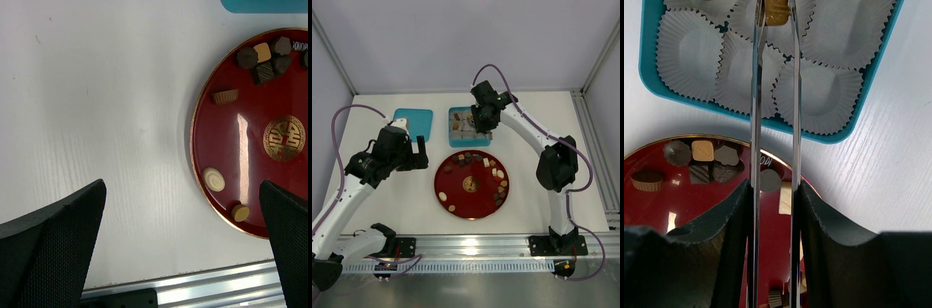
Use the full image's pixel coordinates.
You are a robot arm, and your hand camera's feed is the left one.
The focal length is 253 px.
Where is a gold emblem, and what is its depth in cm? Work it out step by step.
Position in the image: (285, 137)
Endpoints: (284, 116), (284, 161)
Apparent size = 161 - 116 = 45 px
Physical size ≈ 6.7 cm
Depth = focal length * physical size / apparent size = 253 * 6.7 / 45 = 37.7 cm
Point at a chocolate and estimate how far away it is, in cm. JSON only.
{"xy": [265, 70], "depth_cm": 34.2}
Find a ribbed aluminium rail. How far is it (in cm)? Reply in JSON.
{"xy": [206, 285], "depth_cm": 38.8}
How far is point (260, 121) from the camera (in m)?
0.367
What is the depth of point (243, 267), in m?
0.397
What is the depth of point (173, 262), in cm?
37.2
